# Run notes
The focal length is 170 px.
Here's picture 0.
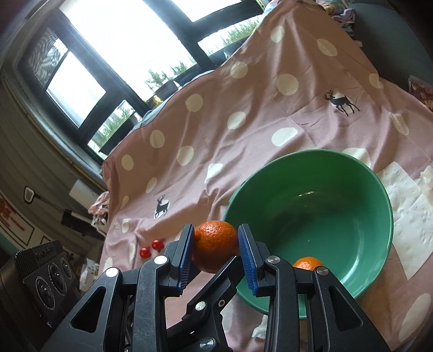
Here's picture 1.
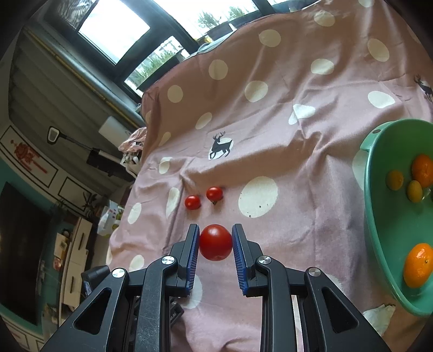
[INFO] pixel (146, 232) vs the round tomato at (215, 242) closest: round tomato at (215, 242)
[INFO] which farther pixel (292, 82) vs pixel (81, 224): pixel (81, 224)
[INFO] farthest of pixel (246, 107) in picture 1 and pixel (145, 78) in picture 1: pixel (145, 78) in picture 1
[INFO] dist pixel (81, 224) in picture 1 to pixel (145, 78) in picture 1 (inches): 70.4
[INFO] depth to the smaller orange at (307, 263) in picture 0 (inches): 5.9
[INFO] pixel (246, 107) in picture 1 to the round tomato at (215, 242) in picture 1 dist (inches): 15.0
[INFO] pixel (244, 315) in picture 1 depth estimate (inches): 6.3
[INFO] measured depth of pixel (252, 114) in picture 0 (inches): 17.9
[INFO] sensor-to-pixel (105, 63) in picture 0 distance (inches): 29.8
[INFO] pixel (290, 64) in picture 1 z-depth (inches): 12.5
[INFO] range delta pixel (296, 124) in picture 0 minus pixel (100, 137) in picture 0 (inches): -32.6
